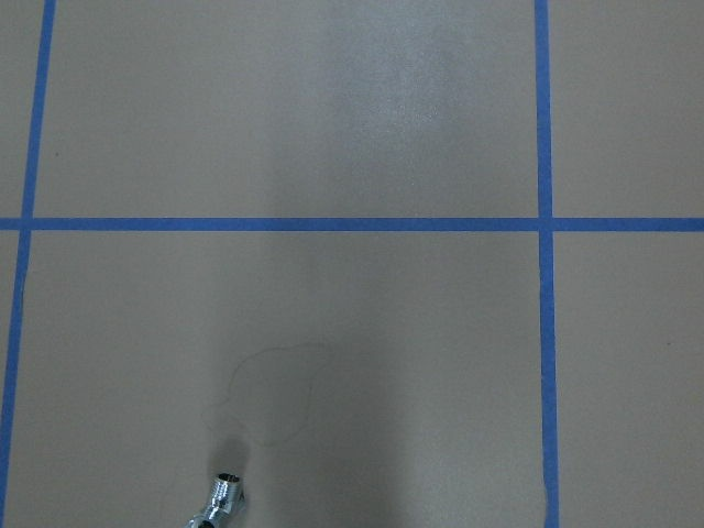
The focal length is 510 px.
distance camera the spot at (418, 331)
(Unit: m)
0.368
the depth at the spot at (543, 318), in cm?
36.1
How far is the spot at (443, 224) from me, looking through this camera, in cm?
37.4
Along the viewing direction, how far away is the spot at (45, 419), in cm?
38.5
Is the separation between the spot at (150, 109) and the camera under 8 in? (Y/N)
N
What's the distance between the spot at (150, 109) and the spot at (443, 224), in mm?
249
